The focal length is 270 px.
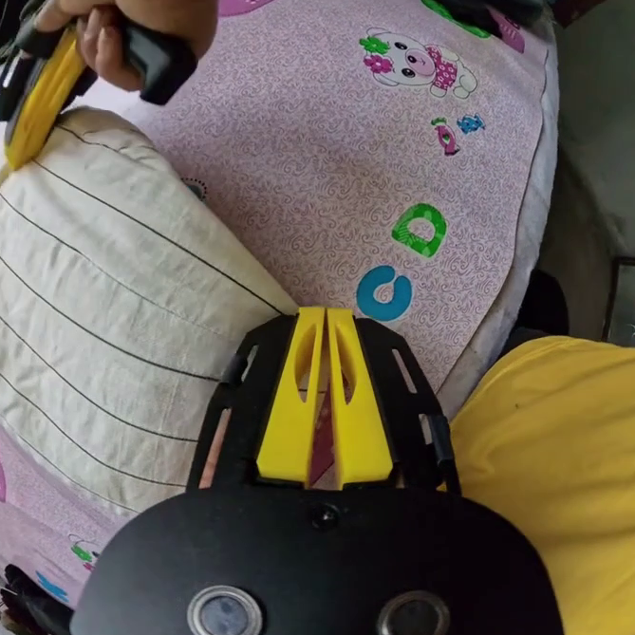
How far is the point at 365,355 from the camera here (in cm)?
9.6

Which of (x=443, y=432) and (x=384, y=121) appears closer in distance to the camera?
(x=443, y=432)

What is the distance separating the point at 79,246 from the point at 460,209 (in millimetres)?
253

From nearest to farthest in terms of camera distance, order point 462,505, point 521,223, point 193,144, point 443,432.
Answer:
point 462,505, point 443,432, point 193,144, point 521,223

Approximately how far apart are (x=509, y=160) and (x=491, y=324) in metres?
0.17

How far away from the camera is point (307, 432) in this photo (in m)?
0.07

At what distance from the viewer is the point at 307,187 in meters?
0.18

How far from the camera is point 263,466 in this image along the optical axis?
62 millimetres

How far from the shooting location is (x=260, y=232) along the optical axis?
0.568 feet

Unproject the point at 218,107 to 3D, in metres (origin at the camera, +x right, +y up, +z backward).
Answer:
(-0.077, 0.164, -0.161)

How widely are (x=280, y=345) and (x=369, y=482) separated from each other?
58 mm

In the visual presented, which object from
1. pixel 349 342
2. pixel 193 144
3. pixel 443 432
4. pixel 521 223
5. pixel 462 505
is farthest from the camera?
pixel 521 223

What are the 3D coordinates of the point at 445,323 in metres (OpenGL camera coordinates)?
(0.099, -0.004, -0.194)

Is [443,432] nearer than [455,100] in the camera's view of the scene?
Yes

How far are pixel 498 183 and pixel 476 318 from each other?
135 millimetres

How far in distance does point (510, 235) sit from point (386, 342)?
195 mm

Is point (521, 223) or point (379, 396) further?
point (521, 223)

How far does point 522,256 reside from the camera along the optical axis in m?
0.21

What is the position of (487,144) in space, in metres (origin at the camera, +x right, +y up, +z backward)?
(0.168, 0.169, -0.199)

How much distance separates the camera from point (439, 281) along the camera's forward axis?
19.1cm

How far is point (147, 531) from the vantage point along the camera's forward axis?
3.9 centimetres

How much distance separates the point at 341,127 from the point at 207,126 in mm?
103

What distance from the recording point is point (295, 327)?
0.357 feet
